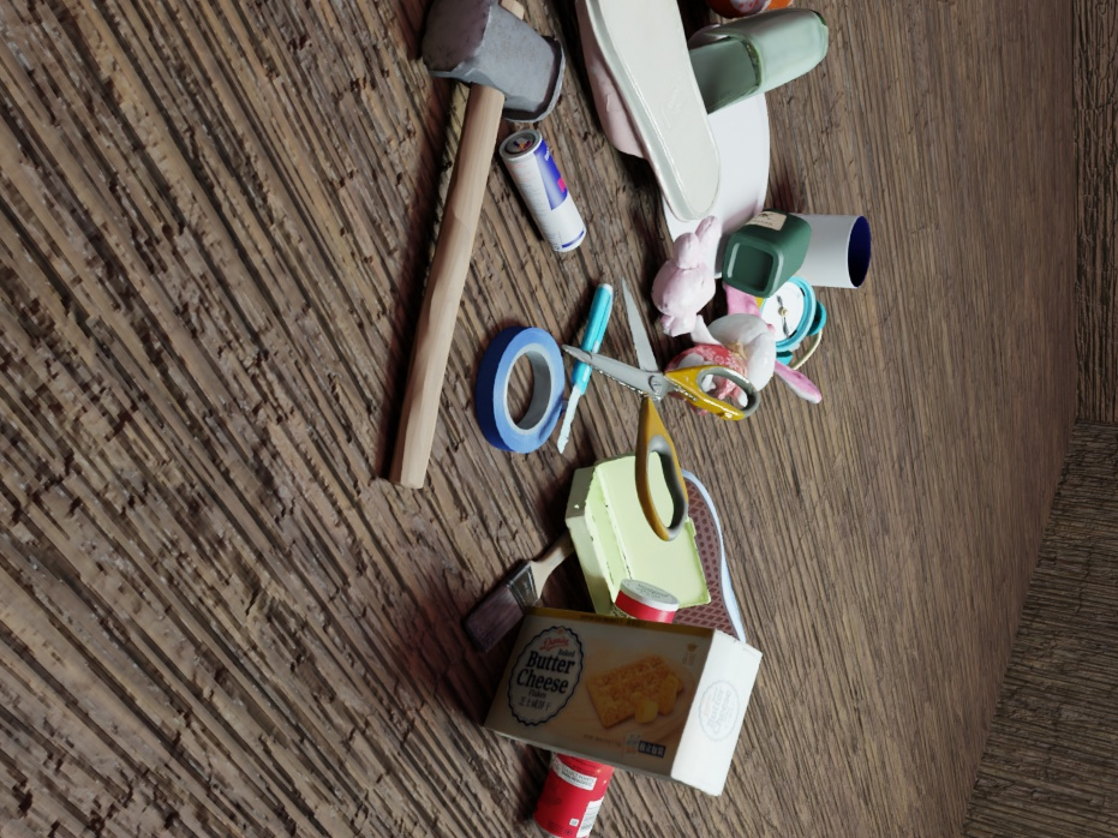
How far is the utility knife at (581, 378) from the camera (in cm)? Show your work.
Edge pixels: (607, 283), (562, 453)
Actual size parallel to the image plane ≈ 14.1 cm
Size in pixels = √((607 - 562)² + (453 - 283)²) = 176 px
Focal length ≈ 1100 px
Depth = focal length × actual size / size in pixels = 1100 × 14.1 / 176 = 88.1 cm
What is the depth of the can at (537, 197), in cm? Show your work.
Edge pixels: (514, 132), (576, 249)
Actual size parallel to the image plane ≈ 9.7 cm
Size in pixels = √((576 - 514)² + (249 - 132)²) = 132 px
Depth = focal length × actual size / size in pixels = 1100 × 9.7 / 132 = 80.8 cm
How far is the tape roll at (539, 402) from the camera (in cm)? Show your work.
Edge pixels: (521, 325), (522, 454)
Actual size parallel to the image plane ≈ 9.6 cm
Size in pixels = √((522 - 521)² + (454 - 325)²) = 129 px
Depth = focal length × actual size / size in pixels = 1100 × 9.6 / 129 = 81.9 cm
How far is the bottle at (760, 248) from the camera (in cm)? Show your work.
Edge pixels: (723, 254), (806, 254)
Actual size parallel to the image plane ≈ 8.5 cm
Size in pixels = 806 - 723 = 83 px
Depth = focal length × actual size / size in pixels = 1100 × 8.5 / 83 = 112.7 cm
